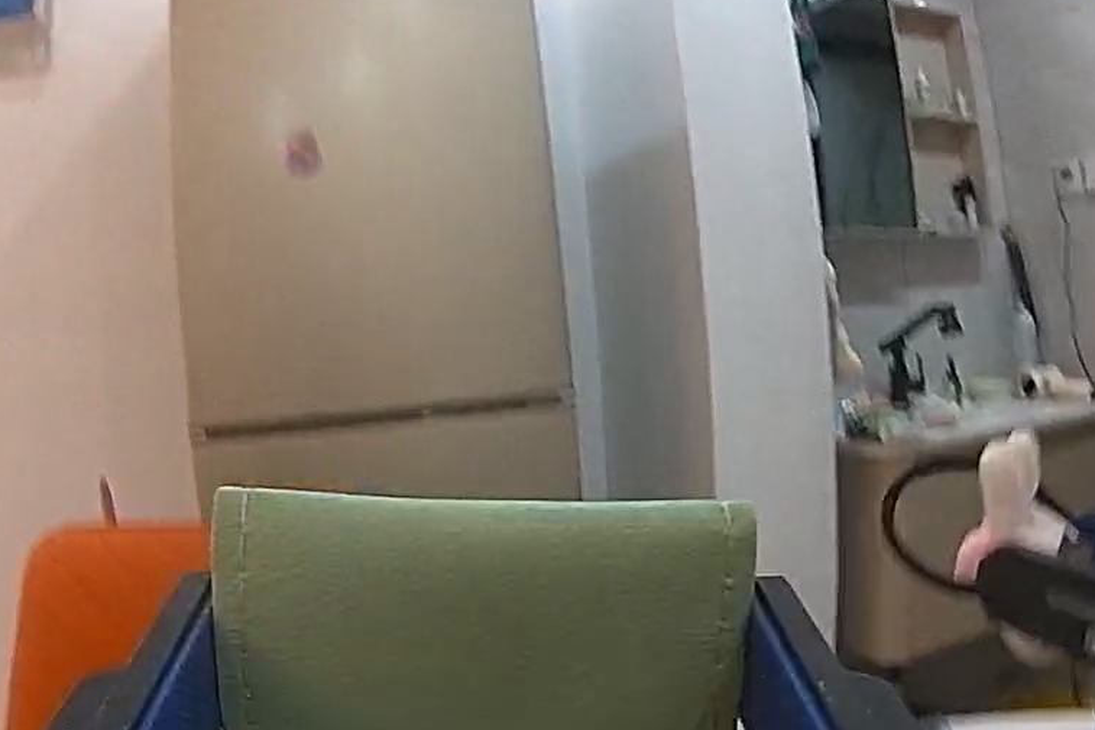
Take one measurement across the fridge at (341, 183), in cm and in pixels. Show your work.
Real size ≈ 52.1 cm
Edge pixels: (172, 197), (551, 166)
Size in the image = sqrt((551 - 172)^2 + (197 - 166)^2) = 380 px
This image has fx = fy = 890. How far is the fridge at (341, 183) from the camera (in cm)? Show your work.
Depth = focal length * real size / size in the image = 890 * 52.1 / 380 = 122.0 cm
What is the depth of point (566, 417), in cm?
122.9
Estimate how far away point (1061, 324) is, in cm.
191.2
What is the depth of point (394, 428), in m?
1.166
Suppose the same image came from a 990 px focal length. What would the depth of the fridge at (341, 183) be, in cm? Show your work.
Depth = focal length * real size / size in the image = 990 * 52.1 / 380 = 135.7 cm
